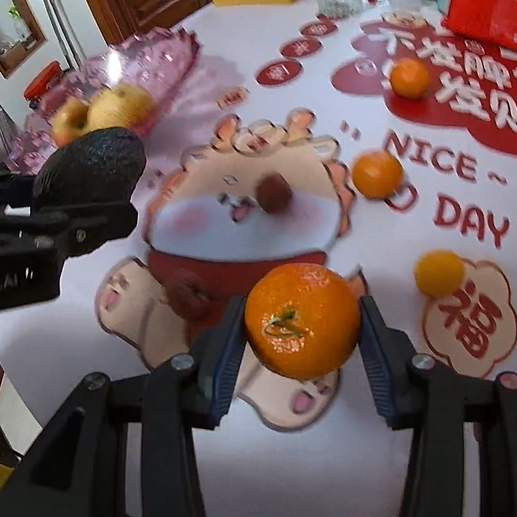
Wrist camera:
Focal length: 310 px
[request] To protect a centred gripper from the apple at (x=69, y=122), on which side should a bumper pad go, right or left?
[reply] left
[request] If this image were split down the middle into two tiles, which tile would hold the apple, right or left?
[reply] left
